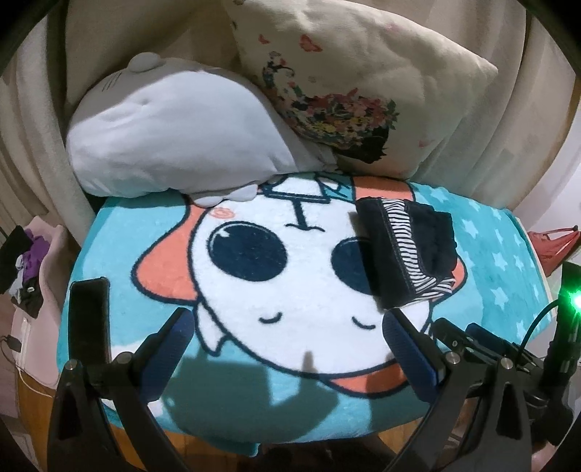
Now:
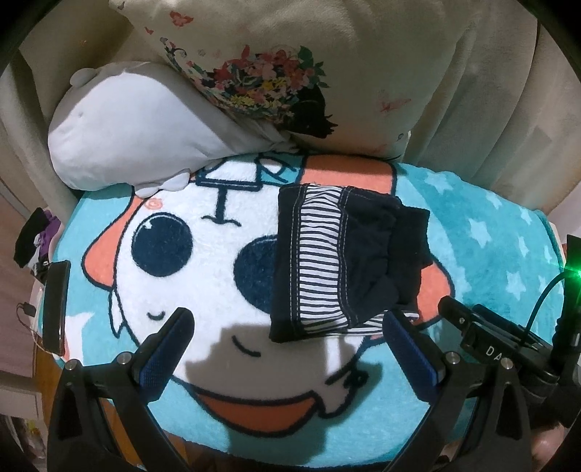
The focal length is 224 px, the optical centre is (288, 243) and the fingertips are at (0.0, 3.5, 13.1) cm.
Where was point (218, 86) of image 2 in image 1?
[309, 110]
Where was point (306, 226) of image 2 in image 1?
[394, 225]
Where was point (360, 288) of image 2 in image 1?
[429, 263]
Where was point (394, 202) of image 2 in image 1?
[432, 209]
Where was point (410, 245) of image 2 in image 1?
[446, 235]
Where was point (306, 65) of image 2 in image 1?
[388, 113]
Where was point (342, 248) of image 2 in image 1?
[414, 238]
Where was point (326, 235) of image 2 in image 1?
[407, 230]
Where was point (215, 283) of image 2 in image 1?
[321, 277]
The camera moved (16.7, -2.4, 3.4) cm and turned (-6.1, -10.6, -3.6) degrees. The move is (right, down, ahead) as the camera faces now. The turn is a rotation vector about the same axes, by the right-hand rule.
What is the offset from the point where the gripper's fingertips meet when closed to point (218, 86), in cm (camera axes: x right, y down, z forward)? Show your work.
Match in image 1: (309, 110)
Lens distortion: too large to triangulate
Depth: about 20.0 cm
Right of the camera: about -8.0 cm
Down from the camera: about -17.9 cm
Offset = (right, down, depth) - fingertips = (-8.0, -17.9, 20.0) - (0.0, 3.5, 13.1) = (-8.0, -21.4, 6.9) cm
Between the fingers? no
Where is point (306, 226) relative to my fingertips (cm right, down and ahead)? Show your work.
Match in image 1: (394, 225)
Lens distortion: too large to triangulate
Depth: about 19.4 cm
Right of the camera = (x - centre x) * depth / focal length = (306 - 288) * 19.4 / 224 = 1.6 cm
Down from the camera = (y - centre y) * depth / focal length = (226 - 243) * 19.4 / 224 = -1.5 cm
Offset = (right, down, depth) - fingertips = (1.6, -1.5, 19.4) - (0.0, 3.5, 13.1) = (1.6, -5.0, 6.3) cm
Between the fingers? no
